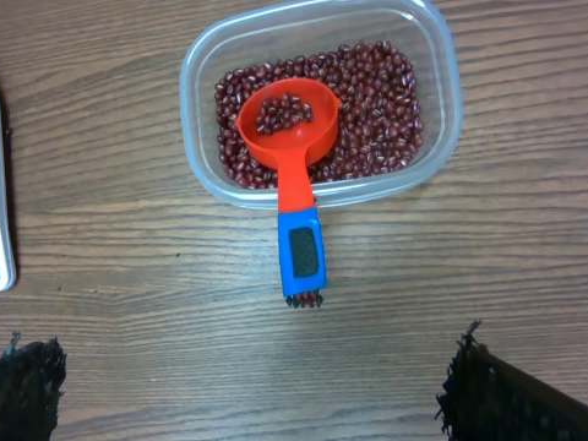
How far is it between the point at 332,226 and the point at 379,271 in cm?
4.7

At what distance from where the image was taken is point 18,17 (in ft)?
1.076

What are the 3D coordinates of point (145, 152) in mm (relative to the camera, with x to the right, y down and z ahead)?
(-120, -55, 312)

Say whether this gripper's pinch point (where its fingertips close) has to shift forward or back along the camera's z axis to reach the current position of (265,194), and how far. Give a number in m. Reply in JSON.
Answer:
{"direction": "forward", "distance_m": 0.134}

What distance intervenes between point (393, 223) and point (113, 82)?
0.252 metres

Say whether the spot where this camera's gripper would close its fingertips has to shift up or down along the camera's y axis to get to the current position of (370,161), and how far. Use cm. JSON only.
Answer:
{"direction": "up", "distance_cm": 7.4}

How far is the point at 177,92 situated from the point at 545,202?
283mm

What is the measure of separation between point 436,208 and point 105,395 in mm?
293

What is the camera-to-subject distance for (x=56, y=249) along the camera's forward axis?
0.315m

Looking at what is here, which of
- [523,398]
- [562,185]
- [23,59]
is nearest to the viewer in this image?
[523,398]

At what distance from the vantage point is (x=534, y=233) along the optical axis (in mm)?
287

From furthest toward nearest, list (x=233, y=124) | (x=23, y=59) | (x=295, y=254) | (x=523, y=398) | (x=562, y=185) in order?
(x=23, y=59)
(x=562, y=185)
(x=233, y=124)
(x=295, y=254)
(x=523, y=398)

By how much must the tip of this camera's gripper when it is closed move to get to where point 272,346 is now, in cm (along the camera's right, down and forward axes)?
(-0.8, 6.0, 20.3)

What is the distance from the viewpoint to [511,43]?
295 mm

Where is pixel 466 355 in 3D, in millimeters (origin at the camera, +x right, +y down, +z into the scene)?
(39, 31, 93)

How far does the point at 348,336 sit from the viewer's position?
0.964 ft

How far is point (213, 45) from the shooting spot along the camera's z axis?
0.237 m

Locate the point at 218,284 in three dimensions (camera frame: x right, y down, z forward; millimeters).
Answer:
(-58, 49, 303)

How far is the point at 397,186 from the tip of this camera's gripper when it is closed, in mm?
158

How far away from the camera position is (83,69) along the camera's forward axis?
32.0 centimetres

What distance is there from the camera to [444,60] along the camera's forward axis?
0.227 meters

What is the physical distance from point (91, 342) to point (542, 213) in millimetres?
351

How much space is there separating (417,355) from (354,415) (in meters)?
0.063

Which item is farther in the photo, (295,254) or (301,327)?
(301,327)

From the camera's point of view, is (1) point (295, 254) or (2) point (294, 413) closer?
(1) point (295, 254)

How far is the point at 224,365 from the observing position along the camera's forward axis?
30.0 centimetres
